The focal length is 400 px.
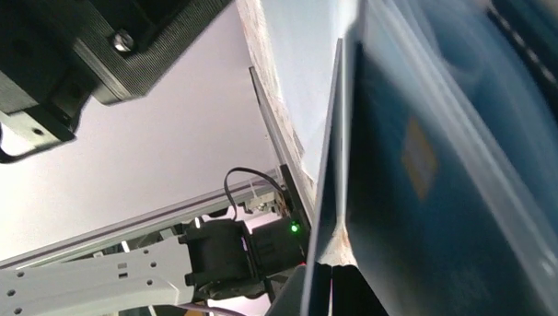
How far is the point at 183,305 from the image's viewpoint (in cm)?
46.2

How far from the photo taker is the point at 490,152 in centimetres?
5.3

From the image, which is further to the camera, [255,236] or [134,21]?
[255,236]

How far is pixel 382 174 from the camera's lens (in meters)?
0.085

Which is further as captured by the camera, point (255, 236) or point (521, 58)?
point (255, 236)

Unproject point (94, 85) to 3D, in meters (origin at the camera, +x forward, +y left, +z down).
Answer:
(0.145, 0.064, -0.026)

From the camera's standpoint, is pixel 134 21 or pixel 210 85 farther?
pixel 210 85

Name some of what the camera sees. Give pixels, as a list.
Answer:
- blue credit card (326, 185)

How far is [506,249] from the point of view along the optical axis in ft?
0.184

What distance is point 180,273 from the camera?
439 mm

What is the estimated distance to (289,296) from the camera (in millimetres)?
75

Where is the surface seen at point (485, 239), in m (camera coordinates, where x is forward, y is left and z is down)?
(0.060, -0.033, 0.013)

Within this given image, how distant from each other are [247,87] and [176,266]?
1.183 feet

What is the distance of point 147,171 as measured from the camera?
30.88 inches

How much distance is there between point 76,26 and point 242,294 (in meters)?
0.393

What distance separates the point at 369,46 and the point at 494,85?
28mm

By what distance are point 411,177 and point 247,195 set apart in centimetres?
77.2

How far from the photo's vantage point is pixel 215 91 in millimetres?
694
